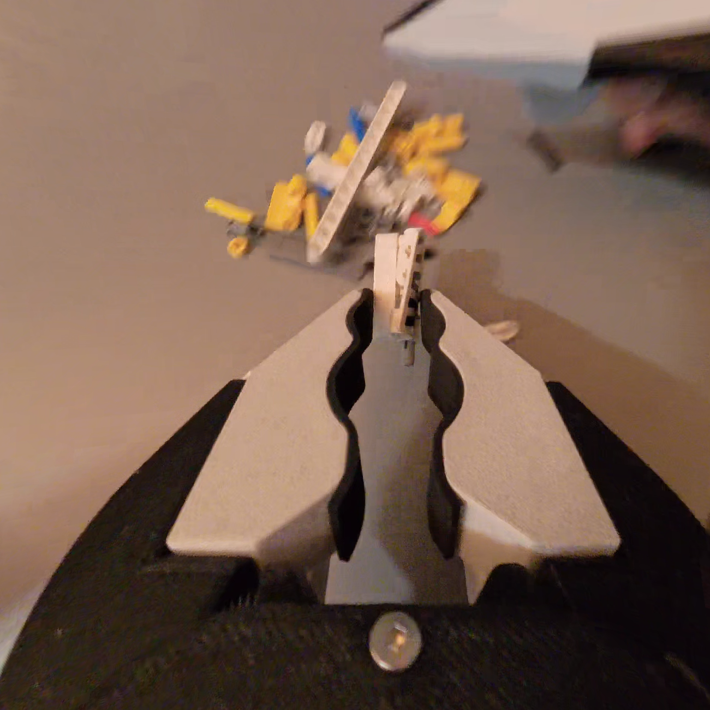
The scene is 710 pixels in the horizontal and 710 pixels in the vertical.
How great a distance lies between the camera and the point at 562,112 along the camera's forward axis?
0.509 feet

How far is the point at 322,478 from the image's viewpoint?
0.075 m

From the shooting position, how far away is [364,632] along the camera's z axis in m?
0.052

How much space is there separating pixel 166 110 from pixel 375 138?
11.5 cm

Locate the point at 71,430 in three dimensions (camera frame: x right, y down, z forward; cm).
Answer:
(-10.4, 2.7, 18.0)

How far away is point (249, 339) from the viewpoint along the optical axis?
0.187 m

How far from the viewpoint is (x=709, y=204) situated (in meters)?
0.191

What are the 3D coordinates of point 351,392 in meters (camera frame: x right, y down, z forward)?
(0.000, 0.008, 0.104)

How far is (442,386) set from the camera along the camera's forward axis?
0.350 ft

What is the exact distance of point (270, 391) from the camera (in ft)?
0.314

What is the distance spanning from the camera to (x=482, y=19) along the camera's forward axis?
4.67 inches

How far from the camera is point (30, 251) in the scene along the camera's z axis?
0.687 ft

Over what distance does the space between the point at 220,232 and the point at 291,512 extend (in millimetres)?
165

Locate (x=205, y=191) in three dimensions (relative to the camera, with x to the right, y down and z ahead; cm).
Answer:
(-6.9, -7.9, 21.5)
